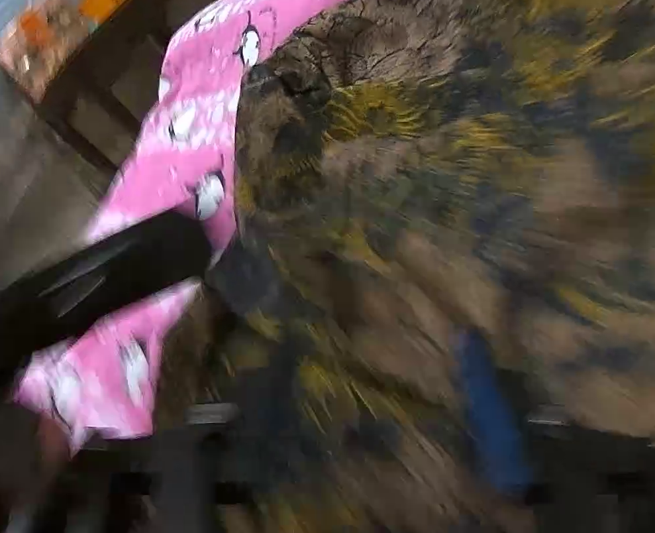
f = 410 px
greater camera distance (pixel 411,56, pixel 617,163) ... Pixel 411,56.
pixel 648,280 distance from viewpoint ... 9 centimetres.
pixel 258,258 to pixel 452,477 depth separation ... 9 centimetres.
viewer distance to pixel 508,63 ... 15 centimetres.
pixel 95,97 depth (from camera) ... 129 centimetres.
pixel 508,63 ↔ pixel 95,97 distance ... 160 centimetres.
